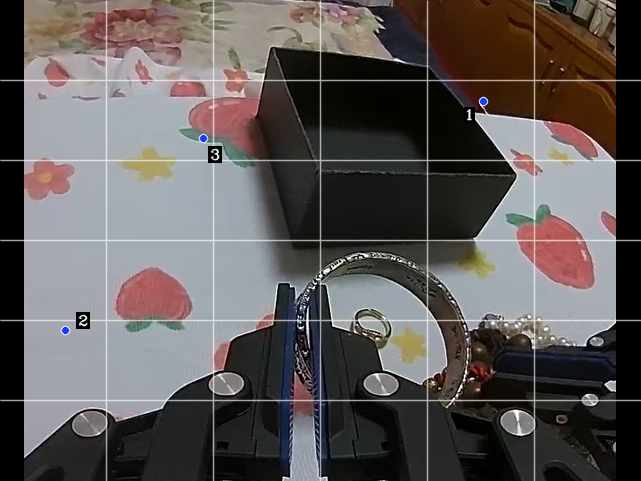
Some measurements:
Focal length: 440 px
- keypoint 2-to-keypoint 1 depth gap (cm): 149.9
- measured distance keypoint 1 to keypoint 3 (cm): 166.2
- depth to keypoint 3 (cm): 28.0
